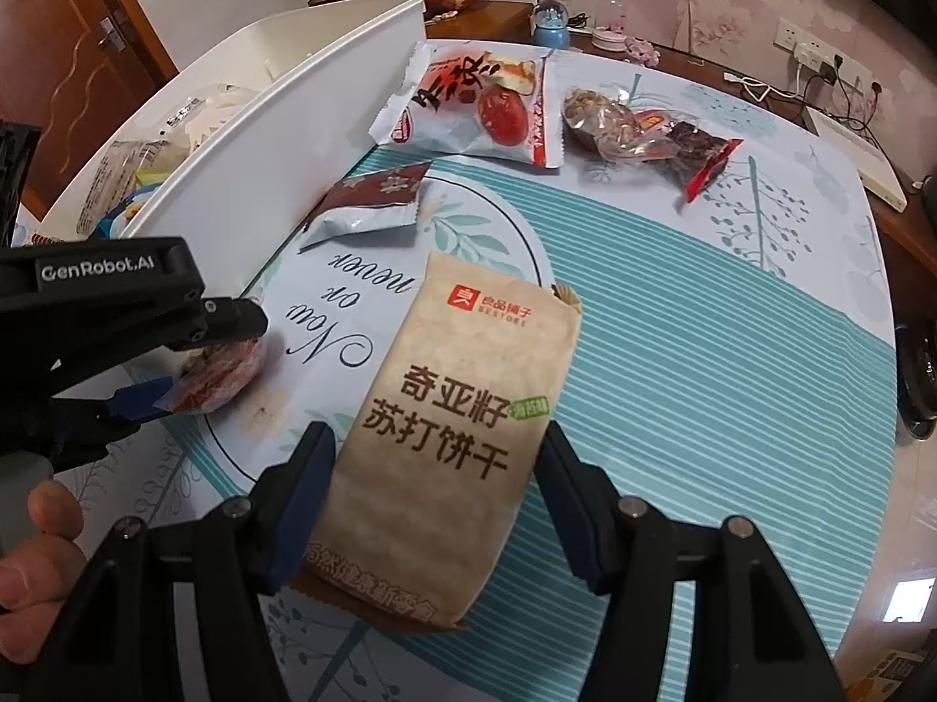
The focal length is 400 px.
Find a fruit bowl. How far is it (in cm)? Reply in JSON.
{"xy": [458, 2], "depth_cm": 79.3}
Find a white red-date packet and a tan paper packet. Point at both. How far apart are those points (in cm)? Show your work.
White red-date packet: pixel (476, 99), depth ≈ 20.5 cm
Tan paper packet: pixel (436, 461), depth ≈ 10.6 cm
Gap in the image plane ≈ 17.3 cm
Depth gap = 20.5 - 10.6 = 9.9 cm
Straight-line distance = √(gap in the image plane² + depth gap²) = √(17.3² + 9.9²) = 19.9 cm
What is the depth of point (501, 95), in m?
0.197
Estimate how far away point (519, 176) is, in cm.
21.7
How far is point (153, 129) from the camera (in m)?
0.283
